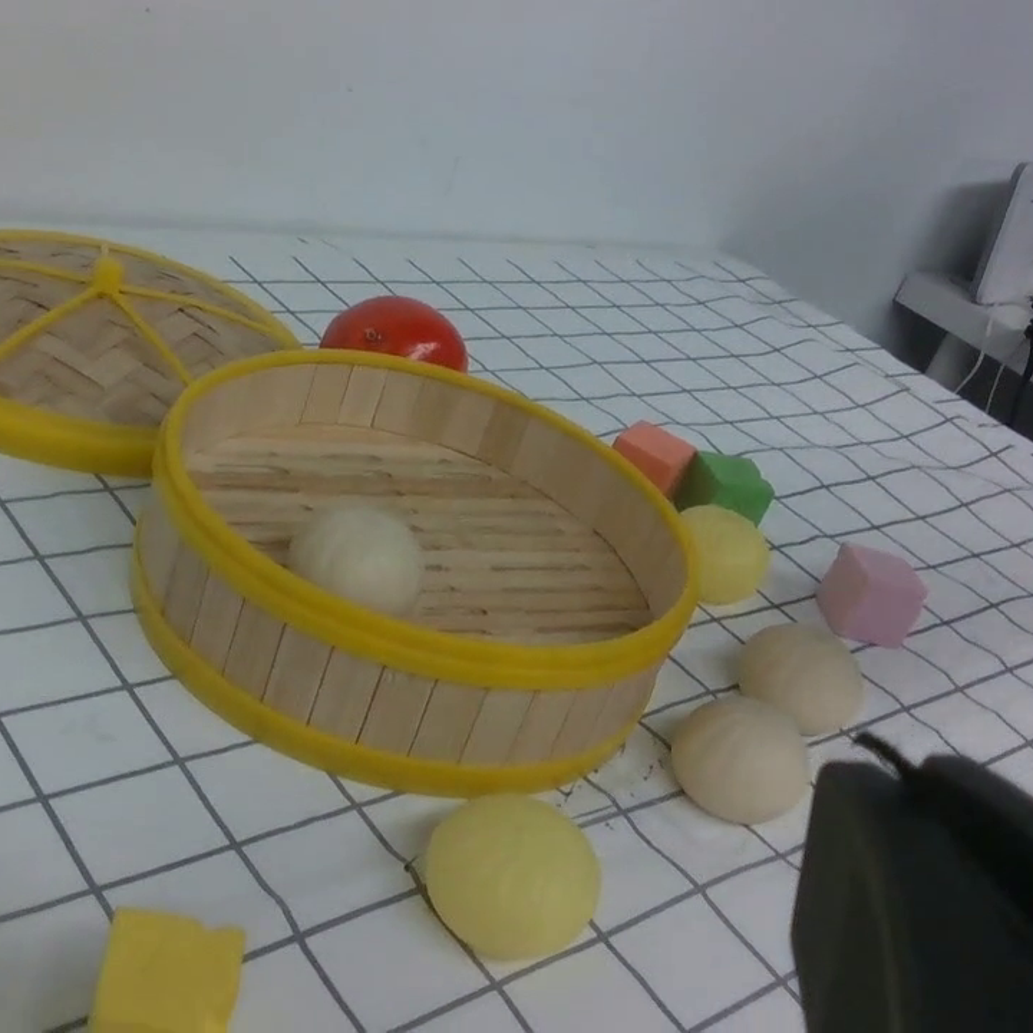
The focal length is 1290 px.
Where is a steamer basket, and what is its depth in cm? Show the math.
Position in the image: (478, 697)
Opposite edges: (151, 499), (666, 654)
Size in pixels = √((666 - 151)² + (654 - 499)²) = 538 px
Actual size ≈ 19.5 cm
Depth = focal length · actual size / size in pixels = 1290 · 19.5 / 538 = 46.8 cm
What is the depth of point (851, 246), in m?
1.299
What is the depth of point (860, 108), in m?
1.169
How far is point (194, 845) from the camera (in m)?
0.407
